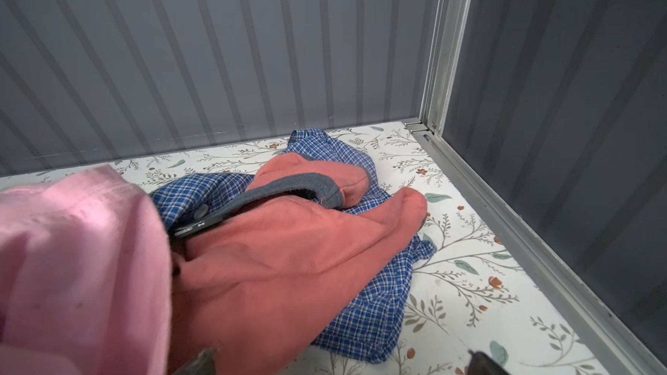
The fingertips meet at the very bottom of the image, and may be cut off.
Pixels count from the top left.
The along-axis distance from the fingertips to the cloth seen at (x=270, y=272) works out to 7 centimeters.
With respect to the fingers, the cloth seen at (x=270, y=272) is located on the left.
